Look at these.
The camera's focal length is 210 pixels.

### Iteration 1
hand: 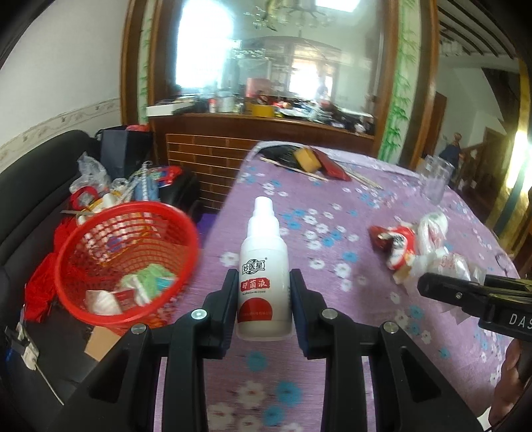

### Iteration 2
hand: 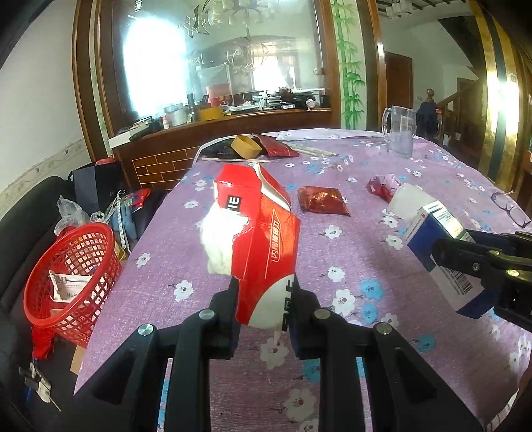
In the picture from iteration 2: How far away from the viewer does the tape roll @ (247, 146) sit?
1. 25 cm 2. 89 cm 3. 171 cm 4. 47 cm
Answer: 4
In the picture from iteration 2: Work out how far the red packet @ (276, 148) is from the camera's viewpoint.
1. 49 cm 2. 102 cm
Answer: 1
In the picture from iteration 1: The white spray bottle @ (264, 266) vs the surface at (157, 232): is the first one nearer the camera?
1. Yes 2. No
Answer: 1
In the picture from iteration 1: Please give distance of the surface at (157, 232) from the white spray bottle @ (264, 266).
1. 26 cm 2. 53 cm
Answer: 1
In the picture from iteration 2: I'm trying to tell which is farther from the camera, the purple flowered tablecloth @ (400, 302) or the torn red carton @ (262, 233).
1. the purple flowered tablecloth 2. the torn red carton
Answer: 1
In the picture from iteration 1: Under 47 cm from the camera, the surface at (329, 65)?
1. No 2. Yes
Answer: 1
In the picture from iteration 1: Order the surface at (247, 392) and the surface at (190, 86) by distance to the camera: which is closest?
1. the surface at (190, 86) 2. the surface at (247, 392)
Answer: 2
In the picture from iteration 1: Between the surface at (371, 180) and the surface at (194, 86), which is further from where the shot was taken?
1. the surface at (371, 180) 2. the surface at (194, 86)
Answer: 2
